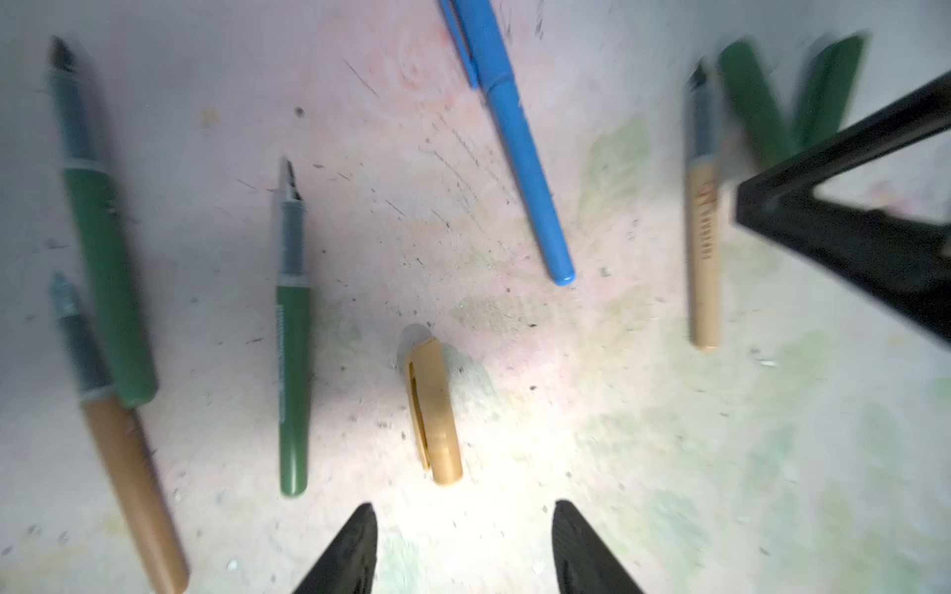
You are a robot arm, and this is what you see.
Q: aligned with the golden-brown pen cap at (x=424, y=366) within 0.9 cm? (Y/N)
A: N
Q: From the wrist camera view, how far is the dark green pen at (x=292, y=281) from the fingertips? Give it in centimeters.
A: 9.5 cm
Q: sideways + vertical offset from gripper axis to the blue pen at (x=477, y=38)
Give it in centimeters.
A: right 0.5 cm; up 11.9 cm
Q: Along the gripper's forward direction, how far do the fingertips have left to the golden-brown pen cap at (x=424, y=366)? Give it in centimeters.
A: 4.9 cm
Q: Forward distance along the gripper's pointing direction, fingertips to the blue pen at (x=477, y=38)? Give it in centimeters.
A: 9.2 cm
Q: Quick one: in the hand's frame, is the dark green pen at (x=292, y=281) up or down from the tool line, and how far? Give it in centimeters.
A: up 4.3 cm
